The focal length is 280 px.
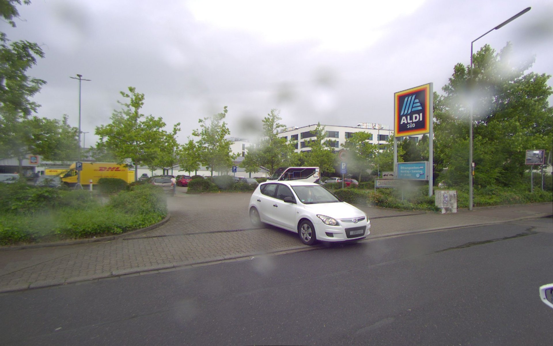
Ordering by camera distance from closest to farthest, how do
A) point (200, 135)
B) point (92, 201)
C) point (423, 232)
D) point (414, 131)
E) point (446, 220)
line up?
point (423, 232) < point (92, 201) < point (446, 220) < point (414, 131) < point (200, 135)

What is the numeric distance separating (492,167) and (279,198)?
19422 millimetres

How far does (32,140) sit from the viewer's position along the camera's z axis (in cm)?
2093

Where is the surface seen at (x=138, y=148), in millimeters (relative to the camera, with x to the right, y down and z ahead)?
(-11222, -2013, 22634)

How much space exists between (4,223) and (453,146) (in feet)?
75.5

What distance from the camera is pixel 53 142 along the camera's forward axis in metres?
21.3

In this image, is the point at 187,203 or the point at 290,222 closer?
the point at 290,222

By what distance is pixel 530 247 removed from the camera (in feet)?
20.9

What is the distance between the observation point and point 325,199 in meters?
7.27

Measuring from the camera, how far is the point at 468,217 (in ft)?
38.2

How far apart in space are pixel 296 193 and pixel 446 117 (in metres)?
20.2

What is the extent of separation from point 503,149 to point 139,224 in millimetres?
26272

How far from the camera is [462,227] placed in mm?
9185

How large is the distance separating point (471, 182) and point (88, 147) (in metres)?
29.7

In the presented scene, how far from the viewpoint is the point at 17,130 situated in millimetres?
19151

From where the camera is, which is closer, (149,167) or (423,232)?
(423,232)

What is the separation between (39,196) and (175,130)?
3730cm

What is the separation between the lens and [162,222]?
870 centimetres

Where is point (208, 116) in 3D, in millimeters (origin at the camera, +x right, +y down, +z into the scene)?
(-6945, -5654, 28261)

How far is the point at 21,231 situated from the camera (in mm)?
5971

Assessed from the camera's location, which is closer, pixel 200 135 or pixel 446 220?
pixel 446 220

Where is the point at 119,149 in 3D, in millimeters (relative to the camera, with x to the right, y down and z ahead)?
(-12583, -1930, 22458)

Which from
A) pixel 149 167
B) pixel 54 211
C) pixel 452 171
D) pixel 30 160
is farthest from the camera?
pixel 149 167
